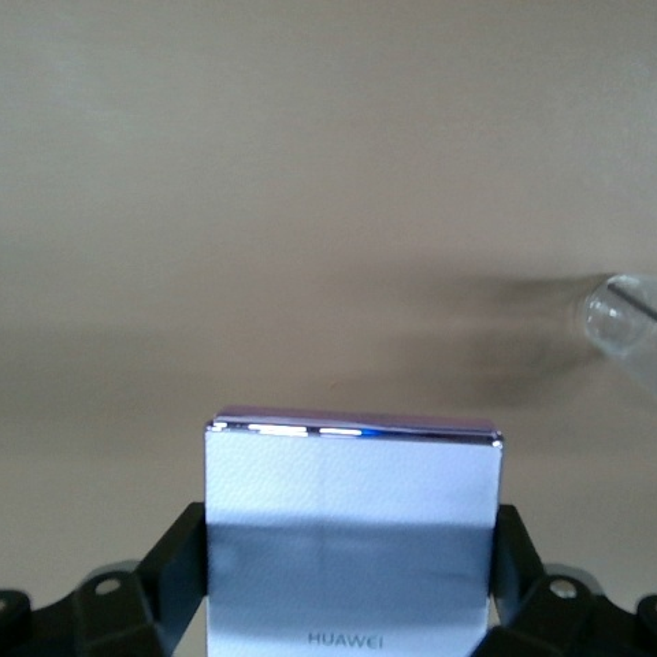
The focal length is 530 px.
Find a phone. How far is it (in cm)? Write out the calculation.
Position in the image: (351, 523)
Endpoints: (207, 531), (492, 531)
Size in the image = 492 - 207 = 285 px
Real size ≈ 7.2 cm
Distance = focal length × real size / size in the image = 530 × 7.2 / 285 = 13.4 cm
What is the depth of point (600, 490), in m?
0.453
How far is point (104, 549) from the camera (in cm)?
41.6
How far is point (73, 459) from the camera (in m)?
0.392
